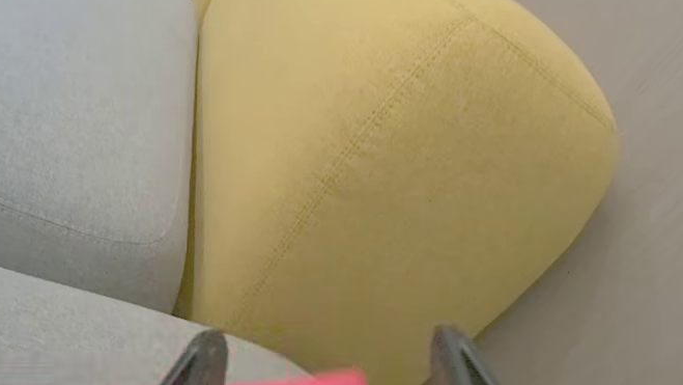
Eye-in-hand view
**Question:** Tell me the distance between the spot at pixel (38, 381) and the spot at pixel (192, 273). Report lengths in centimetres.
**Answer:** around 32.2 centimetres

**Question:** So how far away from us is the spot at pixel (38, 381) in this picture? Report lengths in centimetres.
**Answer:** around 25.6 centimetres

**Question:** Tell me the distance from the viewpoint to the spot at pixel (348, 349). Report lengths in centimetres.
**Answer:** around 53.5 centimetres

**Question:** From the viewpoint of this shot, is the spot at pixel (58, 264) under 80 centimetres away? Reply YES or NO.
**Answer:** YES

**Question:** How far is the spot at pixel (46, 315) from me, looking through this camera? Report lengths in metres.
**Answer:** around 0.306 metres

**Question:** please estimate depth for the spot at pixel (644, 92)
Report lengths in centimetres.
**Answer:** around 58.9 centimetres

